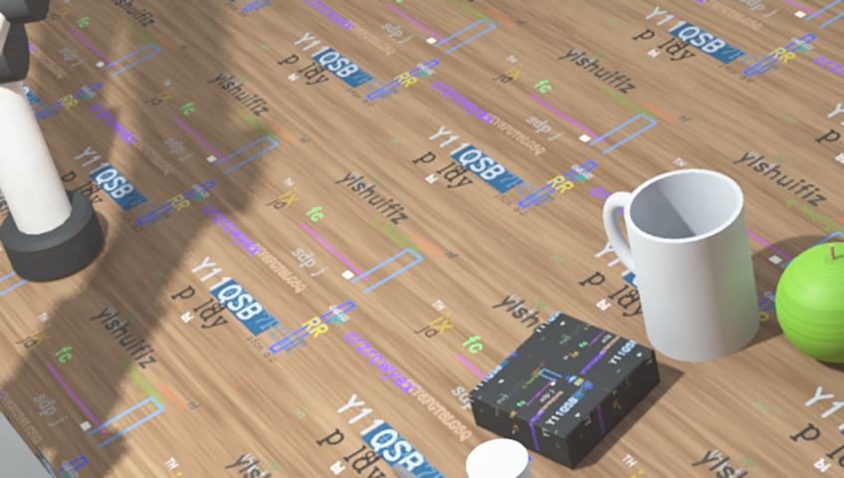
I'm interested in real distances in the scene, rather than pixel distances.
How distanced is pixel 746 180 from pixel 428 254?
0.730 ft

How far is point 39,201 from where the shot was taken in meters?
1.379

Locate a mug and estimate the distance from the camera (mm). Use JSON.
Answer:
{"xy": [689, 274], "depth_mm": 1150}

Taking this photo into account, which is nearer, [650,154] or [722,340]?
[722,340]

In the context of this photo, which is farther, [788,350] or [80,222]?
[80,222]

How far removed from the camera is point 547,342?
3.920ft

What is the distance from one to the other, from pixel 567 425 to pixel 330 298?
9.75 inches

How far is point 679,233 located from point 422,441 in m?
0.206

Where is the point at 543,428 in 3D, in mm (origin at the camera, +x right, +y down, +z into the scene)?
(71, 111, 1136)

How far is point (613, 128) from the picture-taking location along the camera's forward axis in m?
1.406

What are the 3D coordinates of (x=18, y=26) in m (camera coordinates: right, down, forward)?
(-0.275, -0.145, 1.331)

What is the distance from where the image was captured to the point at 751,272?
118.2cm

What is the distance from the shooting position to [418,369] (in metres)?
1.243

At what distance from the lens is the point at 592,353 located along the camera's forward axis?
1178 mm

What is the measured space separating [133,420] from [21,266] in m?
0.197

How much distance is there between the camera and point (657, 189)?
1193 millimetres

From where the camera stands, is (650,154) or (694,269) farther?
(650,154)

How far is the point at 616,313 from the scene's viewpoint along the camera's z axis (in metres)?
1.245
